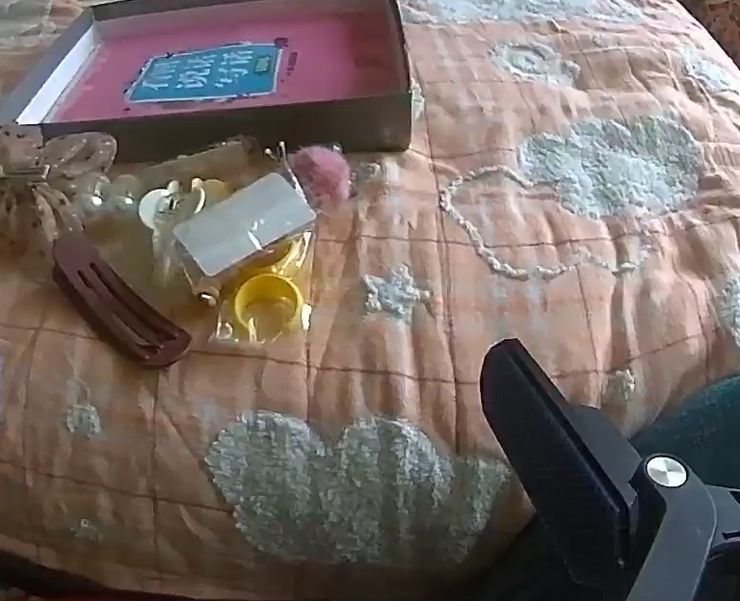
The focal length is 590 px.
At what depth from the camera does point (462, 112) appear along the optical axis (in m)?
0.41

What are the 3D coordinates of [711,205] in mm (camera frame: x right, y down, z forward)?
(235, -49, 350)

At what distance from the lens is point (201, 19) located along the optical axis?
1.654ft

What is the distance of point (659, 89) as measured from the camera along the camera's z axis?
422mm

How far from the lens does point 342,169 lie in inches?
13.42

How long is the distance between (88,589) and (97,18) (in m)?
0.52

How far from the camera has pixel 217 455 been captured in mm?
278

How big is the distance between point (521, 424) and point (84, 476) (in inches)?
9.85

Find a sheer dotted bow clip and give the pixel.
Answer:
(54, 175)

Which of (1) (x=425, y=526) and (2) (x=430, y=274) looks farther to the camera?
(2) (x=430, y=274)

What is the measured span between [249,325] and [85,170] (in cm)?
14.1

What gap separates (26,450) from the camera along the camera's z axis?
275 millimetres

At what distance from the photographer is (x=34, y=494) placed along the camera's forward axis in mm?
275

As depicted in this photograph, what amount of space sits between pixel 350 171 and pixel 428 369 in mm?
130

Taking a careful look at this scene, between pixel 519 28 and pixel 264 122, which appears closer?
pixel 264 122

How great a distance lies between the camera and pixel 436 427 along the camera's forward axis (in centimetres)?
28.2

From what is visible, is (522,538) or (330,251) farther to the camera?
(330,251)

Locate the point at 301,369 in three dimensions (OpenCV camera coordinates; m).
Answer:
(-0.033, 0.034, 0.293)

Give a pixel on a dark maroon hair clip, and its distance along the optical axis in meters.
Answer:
(117,300), 0.306 meters
